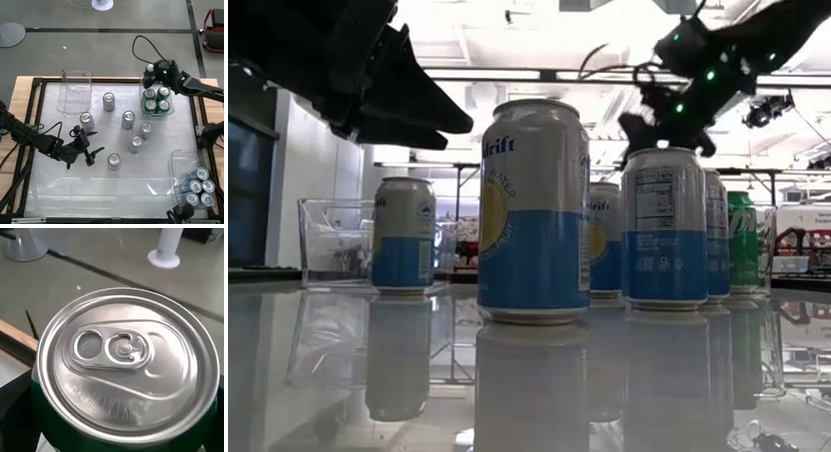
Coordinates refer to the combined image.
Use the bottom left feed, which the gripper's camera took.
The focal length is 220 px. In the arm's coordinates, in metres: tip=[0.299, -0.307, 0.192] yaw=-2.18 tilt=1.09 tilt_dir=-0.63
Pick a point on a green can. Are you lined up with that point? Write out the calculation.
Green can: pixel (126, 382)
Going straight down, the gripper lands at: (117, 371)
Offset right in the image ≈ -0.002 m
Offset up in the image ≈ -0.023 m
Image right, in the arm's axes = (cos(yaw), sin(yaw)) = (cos(-2.18), sin(-2.18)) = (-0.572, -0.820)
Image up, in the arm's axes = (-sin(yaw), cos(yaw)) = (0.820, -0.572)
Move = offset right · image right + offset up · image up = -0.002 · (-0.572, -0.820) + (-0.023) · (0.820, -0.572) = (-0.018, 0.015) m
Goal = tip + move = (0.299, -0.307) + (-0.018, 0.015) = (0.281, -0.292) m
Length of the move = √((-0.018)² + 0.015²) = 0.023 m
Lined up (within 0.02 m)? 0.023 ≥ 0.02, so no
